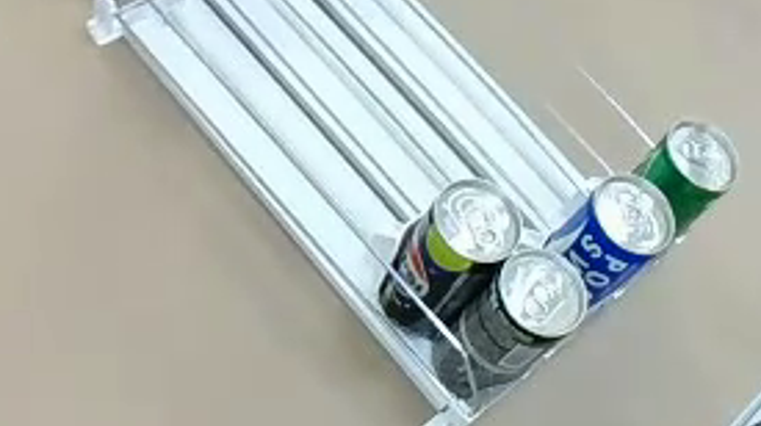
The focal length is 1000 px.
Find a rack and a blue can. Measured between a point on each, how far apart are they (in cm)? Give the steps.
Rack: pixel (319, 76), depth ≈ 70.3 cm
Blue can: pixel (621, 228), depth ≈ 54.0 cm
Difference across the image ≈ 21.1 cm
Depth difference = 70.3 - 54.0 = 16.3 cm
Distance = sqrt(difference across the image^2 + depth difference^2) = sqrt(21.1^2 + 16.3^2) = 26.7 cm
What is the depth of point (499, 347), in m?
0.547
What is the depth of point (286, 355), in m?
0.617
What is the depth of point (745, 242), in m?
0.750
